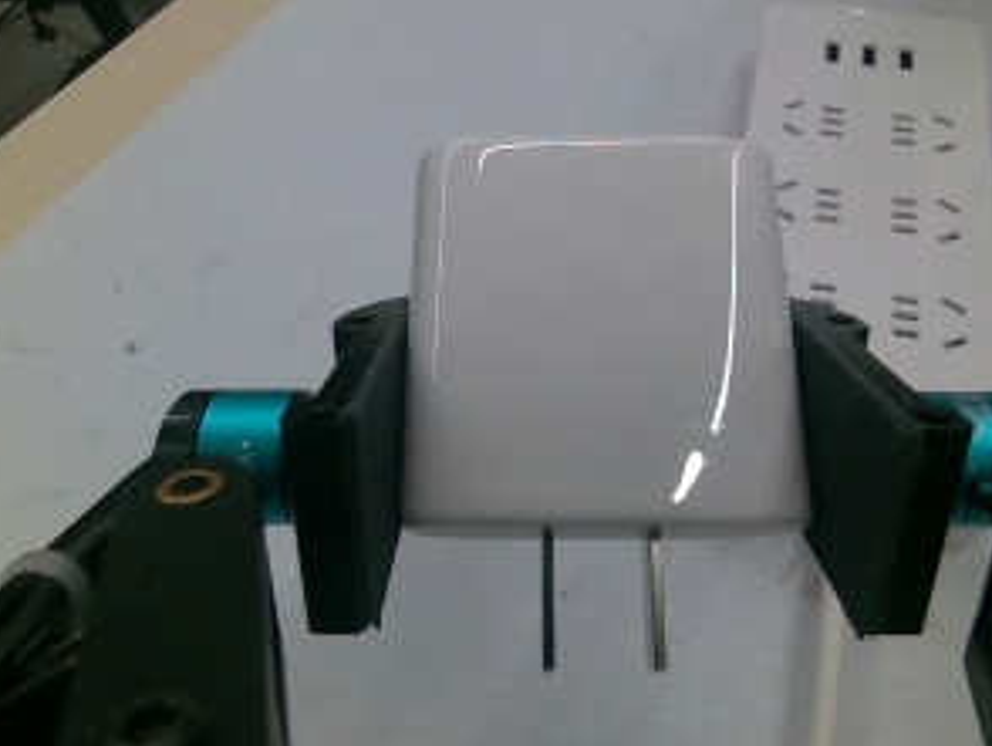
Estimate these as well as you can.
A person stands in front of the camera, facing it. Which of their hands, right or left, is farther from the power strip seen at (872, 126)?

Right

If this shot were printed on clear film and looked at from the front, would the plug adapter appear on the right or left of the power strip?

Left

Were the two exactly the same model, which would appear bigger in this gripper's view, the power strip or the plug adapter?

The plug adapter

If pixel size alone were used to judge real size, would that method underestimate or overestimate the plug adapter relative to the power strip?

Overestimate

